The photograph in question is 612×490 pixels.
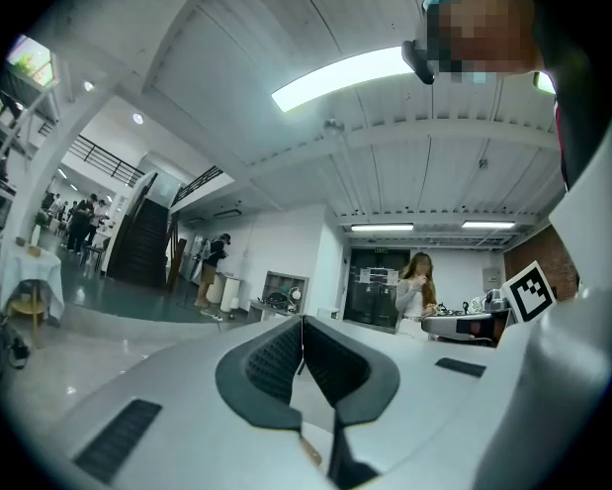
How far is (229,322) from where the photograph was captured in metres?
2.365

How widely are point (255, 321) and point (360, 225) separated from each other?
2991mm

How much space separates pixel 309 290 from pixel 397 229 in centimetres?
218.4

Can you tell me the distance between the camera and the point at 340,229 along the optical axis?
413.7cm

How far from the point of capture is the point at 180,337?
5.111 ft

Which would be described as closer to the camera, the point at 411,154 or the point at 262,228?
the point at 411,154

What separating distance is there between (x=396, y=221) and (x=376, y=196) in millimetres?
907

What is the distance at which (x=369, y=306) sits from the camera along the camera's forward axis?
15.132 ft

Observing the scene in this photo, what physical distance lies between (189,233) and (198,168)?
318.1 cm

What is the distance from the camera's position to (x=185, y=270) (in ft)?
19.139

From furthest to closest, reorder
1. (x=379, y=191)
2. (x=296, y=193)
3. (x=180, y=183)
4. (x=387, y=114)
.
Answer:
(x=180, y=183), (x=296, y=193), (x=379, y=191), (x=387, y=114)

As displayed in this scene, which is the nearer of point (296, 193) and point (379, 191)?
point (379, 191)

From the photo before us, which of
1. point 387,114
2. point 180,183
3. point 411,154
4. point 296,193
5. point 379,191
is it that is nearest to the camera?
point 387,114

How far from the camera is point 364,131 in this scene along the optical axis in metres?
1.509

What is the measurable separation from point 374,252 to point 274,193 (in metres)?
3.913

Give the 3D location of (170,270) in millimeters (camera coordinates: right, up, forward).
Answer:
(-3461, -666, 3026)

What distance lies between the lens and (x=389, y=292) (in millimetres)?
4489

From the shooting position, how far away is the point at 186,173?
6192mm

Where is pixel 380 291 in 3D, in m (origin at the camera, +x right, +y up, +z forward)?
(2.476, -1.554, 4.614)

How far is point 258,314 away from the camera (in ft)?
9.258

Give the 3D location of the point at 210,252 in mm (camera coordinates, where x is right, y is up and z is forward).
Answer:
(-2119, -178, 2978)

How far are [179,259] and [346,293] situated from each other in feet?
17.130

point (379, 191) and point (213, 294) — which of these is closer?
point (379, 191)
